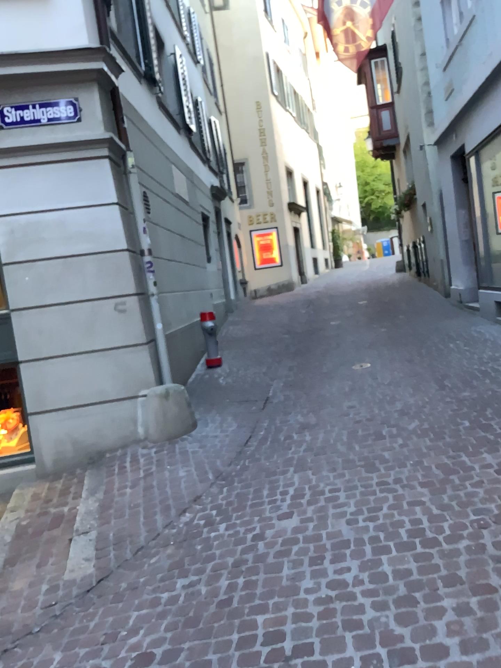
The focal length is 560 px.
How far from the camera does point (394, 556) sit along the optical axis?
2.55 metres

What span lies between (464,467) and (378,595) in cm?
126

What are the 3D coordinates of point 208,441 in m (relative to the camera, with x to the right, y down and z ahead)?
(-0.35, 0.98, 4.80)

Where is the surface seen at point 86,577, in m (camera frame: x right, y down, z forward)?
(-0.90, 1.39, 3.12)

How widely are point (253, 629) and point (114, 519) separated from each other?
1.70m

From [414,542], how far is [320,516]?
0.60 meters

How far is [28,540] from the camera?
12.4ft

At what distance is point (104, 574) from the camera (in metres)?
3.09

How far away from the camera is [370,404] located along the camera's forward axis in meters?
4.84

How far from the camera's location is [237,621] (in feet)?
7.66

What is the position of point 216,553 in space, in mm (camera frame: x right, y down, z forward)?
(-173, 1201, 2980)

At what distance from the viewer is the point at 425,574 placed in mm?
2359

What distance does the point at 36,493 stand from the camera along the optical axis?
15.0 ft

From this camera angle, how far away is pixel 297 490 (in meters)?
3.50

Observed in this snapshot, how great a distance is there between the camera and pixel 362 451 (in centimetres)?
387
